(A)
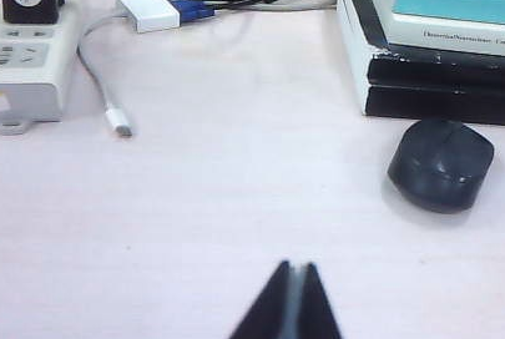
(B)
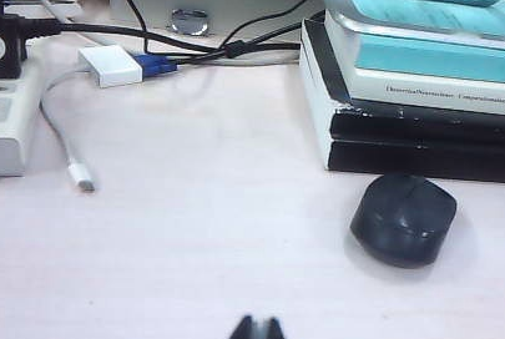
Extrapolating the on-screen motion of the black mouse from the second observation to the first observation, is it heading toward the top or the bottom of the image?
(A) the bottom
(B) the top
B
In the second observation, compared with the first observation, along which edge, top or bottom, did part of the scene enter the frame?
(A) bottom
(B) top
B
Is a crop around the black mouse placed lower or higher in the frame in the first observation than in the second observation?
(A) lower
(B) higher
B
